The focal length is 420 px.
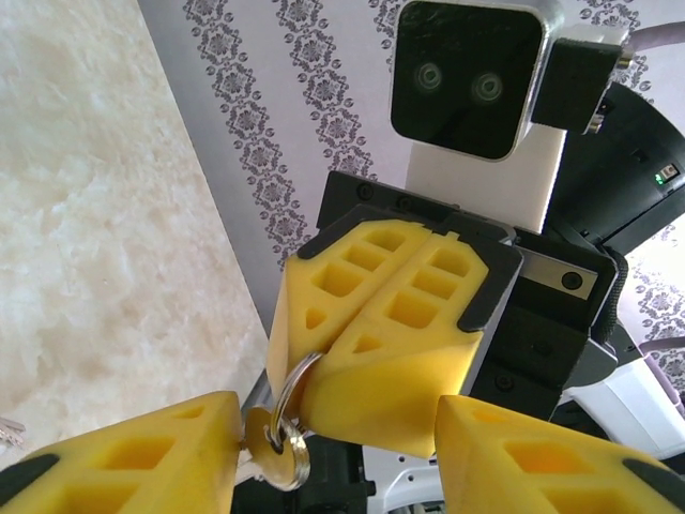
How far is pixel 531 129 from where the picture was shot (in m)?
0.127

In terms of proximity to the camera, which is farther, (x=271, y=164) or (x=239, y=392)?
(x=271, y=164)

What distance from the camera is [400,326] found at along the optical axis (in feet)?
0.303

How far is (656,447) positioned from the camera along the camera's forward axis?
339 millimetres

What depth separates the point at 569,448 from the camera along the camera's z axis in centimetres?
6.8

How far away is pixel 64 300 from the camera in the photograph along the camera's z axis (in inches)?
12.43

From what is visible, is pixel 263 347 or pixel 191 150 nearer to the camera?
pixel 191 150

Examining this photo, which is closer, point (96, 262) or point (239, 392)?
point (96, 262)

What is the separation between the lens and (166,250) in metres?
0.468

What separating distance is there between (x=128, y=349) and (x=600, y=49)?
0.382 meters

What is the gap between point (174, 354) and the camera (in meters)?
0.426

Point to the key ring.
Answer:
(289, 388)

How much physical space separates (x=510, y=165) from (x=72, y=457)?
0.134 m

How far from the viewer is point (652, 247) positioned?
0.648 meters

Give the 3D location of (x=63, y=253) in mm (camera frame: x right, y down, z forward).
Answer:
(-213, -6, 328)

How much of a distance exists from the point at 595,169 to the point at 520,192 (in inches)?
2.77

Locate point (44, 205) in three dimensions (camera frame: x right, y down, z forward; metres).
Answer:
(-0.226, -0.043, 0.323)

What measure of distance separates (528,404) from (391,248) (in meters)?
0.073
